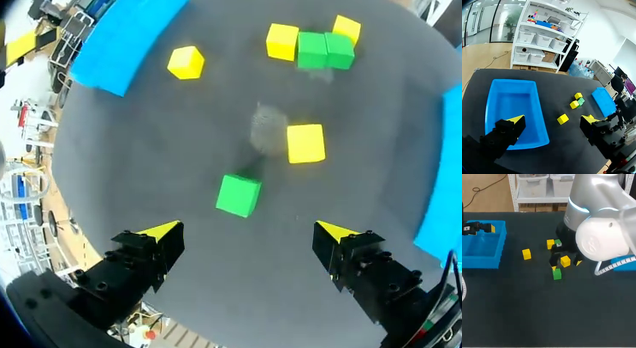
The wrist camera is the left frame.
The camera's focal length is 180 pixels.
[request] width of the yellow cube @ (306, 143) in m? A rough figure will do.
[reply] 0.03 m
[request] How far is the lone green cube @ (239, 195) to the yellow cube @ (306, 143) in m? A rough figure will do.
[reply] 0.07 m
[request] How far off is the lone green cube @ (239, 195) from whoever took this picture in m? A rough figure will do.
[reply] 0.15 m
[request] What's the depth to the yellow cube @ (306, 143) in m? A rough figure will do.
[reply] 0.14 m
